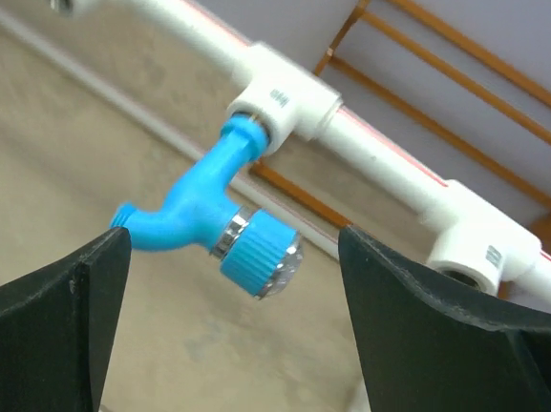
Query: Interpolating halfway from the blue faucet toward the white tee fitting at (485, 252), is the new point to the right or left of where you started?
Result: right
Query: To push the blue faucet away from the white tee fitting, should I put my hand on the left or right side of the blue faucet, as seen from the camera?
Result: right
